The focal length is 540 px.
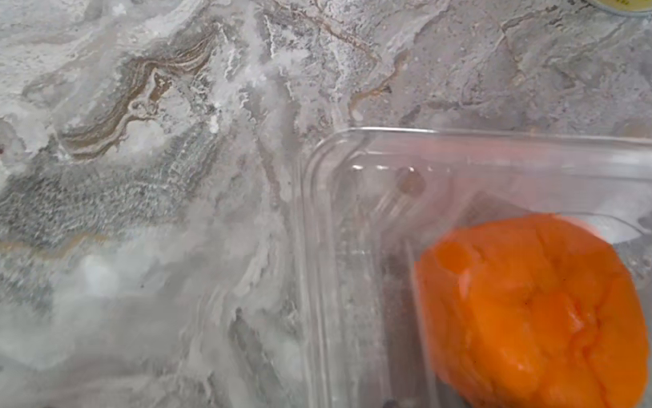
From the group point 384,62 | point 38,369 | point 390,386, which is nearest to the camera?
point 38,369

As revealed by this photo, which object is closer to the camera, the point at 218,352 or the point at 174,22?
the point at 218,352

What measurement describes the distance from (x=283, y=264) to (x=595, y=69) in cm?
18.8

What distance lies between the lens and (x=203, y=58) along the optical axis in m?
0.228

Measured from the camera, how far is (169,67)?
0.221 m

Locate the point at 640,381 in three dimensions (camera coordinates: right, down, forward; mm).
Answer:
(85, 44, 179)

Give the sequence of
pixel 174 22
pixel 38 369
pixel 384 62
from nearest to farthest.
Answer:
pixel 38 369 → pixel 174 22 → pixel 384 62

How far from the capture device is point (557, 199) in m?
0.253

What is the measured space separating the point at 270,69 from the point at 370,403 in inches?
5.09

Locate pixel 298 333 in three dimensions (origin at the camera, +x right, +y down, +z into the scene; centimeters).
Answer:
(-1.2, 4.1, 19.9)

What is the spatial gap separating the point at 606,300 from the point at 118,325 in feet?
0.490

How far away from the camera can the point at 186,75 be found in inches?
8.74

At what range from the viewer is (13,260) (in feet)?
0.577

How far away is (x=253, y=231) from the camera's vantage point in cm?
20.7

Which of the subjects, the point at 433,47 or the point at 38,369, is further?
the point at 433,47

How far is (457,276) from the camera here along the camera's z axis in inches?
6.86

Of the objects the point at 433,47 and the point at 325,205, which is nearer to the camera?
the point at 325,205

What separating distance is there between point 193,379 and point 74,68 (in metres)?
0.125

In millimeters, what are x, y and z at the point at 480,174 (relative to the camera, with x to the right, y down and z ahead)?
(62, -14, 246)

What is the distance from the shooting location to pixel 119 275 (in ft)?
0.610

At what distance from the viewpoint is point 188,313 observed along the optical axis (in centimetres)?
18.9

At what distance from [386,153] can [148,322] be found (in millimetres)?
116

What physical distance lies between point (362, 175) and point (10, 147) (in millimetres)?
141
